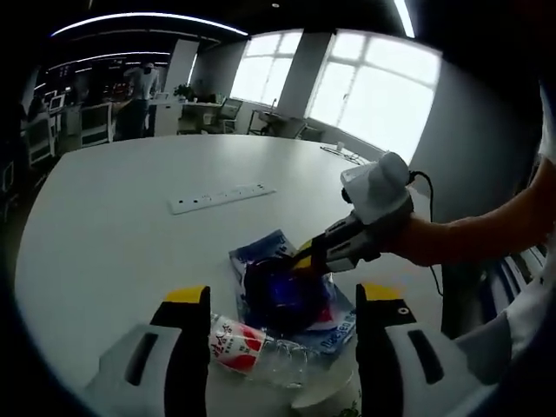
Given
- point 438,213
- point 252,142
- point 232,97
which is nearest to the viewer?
point 252,142

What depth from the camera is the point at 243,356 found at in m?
0.117

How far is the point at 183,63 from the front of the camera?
3.540 metres

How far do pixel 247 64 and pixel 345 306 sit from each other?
4.710 metres

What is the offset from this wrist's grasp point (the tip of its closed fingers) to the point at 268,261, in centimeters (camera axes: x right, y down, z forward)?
(-2.0, 2.9, 13.3)

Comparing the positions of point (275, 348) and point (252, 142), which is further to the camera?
point (252, 142)

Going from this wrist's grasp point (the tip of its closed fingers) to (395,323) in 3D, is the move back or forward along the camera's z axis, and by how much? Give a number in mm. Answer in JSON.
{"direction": "back", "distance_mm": 68}

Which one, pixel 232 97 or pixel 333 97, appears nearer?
pixel 333 97

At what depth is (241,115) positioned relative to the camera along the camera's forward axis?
9.881 ft

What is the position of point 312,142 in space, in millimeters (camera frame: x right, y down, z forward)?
(249, -547, 1505)

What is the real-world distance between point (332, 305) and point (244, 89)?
441.4 centimetres

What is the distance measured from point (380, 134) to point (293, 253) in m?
2.387

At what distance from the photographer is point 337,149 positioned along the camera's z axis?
5.420 ft

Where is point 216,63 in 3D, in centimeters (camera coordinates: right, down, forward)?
(-194.5, -415.1, 387.4)

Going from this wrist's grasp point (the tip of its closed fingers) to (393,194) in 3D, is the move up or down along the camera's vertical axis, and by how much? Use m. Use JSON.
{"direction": "up", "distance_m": 0.063}

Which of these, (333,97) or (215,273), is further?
(333,97)

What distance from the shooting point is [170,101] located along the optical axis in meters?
2.199

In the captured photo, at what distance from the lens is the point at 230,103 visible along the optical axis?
273.3 cm

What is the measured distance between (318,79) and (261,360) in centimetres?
315.1

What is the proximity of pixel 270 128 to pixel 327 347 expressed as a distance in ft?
10.169

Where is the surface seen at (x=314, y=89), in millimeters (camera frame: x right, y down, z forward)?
(482, -1848, 2437)

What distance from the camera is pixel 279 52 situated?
8.830 ft

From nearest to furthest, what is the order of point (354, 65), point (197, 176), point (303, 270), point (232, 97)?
point (303, 270), point (197, 176), point (354, 65), point (232, 97)

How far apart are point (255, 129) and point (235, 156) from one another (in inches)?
105.97

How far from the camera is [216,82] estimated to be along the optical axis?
13.225 ft

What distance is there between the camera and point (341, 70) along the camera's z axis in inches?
82.55

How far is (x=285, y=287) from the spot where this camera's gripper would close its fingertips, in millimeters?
119
